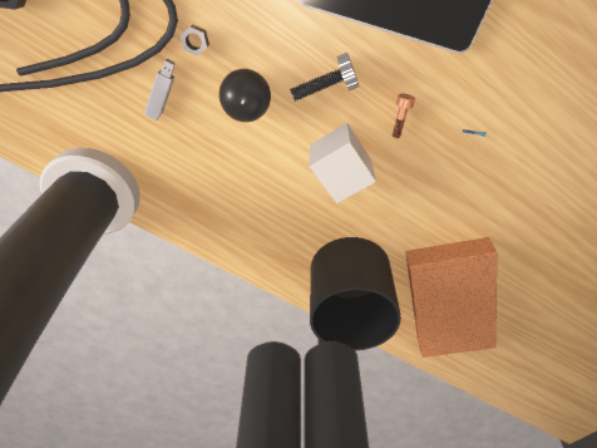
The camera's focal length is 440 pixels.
1. Now find how far the bolt seen at (329, 79) is from the nut seen at (190, 45). In millimetres, please. Roughly is fine. Answer in JSON.
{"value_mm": 117}
2. Now find how far the mug seen at (353, 308) is from the plug seen at (161, 90). In millimetres, please. Roughly is fine. Answer in JSON.
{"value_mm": 304}
3. Now find how far the surface at (492, 277) is from the block seen at (341, 163). In millimetres, please. Roughly is fine. Answer in JSON.
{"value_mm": 219}
4. Now find how far the ball seen at (245, 96) is from the surface at (478, 370). In millimetres, please. Roughly is fine. Answer in JSON.
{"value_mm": 484}
5. Now find how far the surface at (210, 344) is from the surface at (13, 69). In millimetres, please. Roughly is fine. Answer in JSON.
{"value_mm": 1670}
6. Now find how far the surface at (433, 92) is from the surface at (572, 291). In millimetres, please. Roughly is fine. Answer in JSON.
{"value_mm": 307}
7. I'd like the distance from the camera to the ball seen at (245, 96). In millimetres, please. Roughly is fine. Answer in JSON.
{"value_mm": 342}
8. How far back from the lens is the bolt seen at (329, 79) (millimetres)? Roughly is fine. Answer in JSON.
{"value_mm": 356}
